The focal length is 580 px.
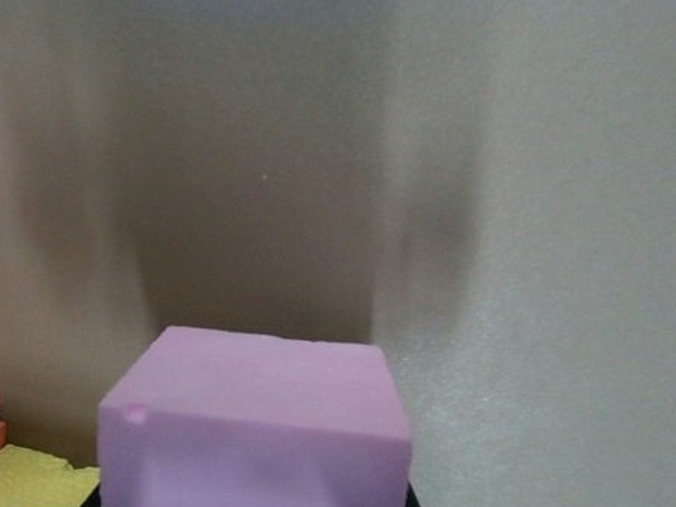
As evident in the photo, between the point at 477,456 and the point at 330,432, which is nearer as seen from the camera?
the point at 330,432

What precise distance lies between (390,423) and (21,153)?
0.148m

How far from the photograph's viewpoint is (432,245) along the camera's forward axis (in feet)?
0.593

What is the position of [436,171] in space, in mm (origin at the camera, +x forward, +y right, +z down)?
(176, 29, -24)

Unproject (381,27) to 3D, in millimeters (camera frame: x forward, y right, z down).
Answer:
(168, 12, -63)

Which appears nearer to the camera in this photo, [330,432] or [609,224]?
[330,432]

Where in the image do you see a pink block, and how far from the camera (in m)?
[257, 468], 0.109 m

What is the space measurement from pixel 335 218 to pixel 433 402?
0.229 feet

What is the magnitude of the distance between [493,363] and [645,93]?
0.089 m

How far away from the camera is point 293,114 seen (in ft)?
0.572

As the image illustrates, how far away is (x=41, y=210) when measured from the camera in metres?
0.187

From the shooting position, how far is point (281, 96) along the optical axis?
174mm

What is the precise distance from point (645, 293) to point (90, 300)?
0.178 meters

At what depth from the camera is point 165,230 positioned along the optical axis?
0.185 metres

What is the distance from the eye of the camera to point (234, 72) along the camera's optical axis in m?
0.173

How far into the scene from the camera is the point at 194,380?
125 millimetres

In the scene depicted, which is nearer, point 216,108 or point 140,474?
point 140,474

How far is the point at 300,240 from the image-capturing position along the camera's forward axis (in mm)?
183
